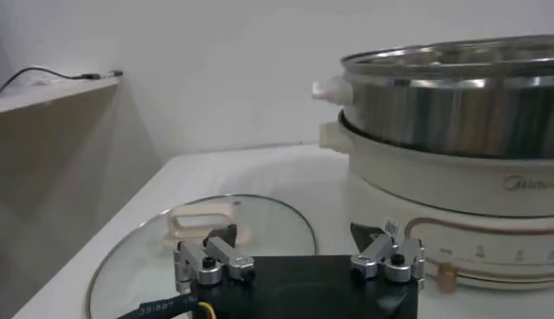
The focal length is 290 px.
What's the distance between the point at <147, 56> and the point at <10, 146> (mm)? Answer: 467
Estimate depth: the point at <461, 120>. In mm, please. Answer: 220
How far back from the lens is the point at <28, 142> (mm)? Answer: 746
